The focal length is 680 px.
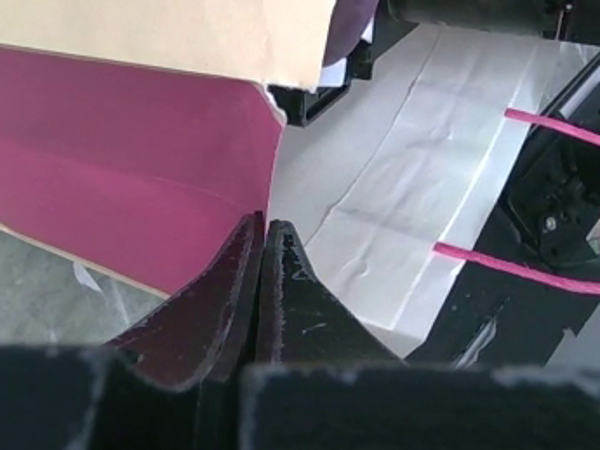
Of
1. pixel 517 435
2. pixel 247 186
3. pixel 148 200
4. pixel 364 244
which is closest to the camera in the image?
pixel 517 435

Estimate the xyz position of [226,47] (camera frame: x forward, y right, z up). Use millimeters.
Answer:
(119, -13, 32)

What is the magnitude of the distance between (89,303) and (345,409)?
0.335m

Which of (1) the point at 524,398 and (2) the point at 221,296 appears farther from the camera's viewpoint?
(2) the point at 221,296

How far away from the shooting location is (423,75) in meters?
0.280

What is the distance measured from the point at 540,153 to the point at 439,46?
267mm

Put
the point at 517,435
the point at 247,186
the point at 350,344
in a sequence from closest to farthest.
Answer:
1. the point at 517,435
2. the point at 350,344
3. the point at 247,186

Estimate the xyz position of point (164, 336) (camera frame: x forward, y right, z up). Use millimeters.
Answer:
(85, -17, -13)

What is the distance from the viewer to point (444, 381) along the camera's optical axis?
0.034 metres

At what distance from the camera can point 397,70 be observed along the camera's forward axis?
0.284m

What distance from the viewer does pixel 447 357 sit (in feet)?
1.460

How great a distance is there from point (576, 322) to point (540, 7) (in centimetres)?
35.8

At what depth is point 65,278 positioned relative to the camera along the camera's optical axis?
0.345 metres

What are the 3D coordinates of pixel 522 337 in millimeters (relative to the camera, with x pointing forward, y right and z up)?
(477, 153, -77)

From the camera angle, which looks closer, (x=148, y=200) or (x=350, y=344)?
(x=350, y=344)

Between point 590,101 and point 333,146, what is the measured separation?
1.198ft

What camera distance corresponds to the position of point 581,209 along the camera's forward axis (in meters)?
0.524

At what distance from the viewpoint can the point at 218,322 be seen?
90mm

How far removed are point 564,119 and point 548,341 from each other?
178 millimetres

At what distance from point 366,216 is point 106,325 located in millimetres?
162

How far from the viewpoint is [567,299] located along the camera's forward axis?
0.505 m

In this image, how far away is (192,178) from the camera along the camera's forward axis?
16.2 centimetres

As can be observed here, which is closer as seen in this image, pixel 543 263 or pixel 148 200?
pixel 148 200
